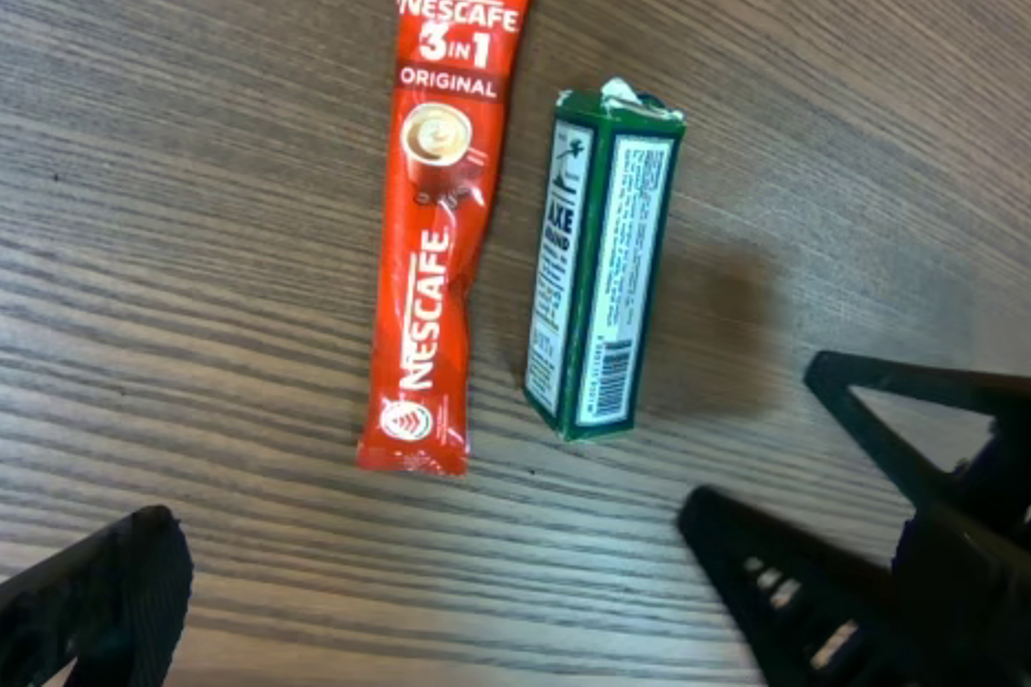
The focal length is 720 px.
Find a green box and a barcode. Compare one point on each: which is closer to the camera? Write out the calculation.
Green box: at (617, 142), depth: about 18.3 cm
Barcode: at (617, 352), depth: about 20.6 cm
Compare the depths: 18.3 < 20.6
Closer to the camera: green box
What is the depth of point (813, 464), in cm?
30.4
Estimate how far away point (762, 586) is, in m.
0.178
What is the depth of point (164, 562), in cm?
9.0
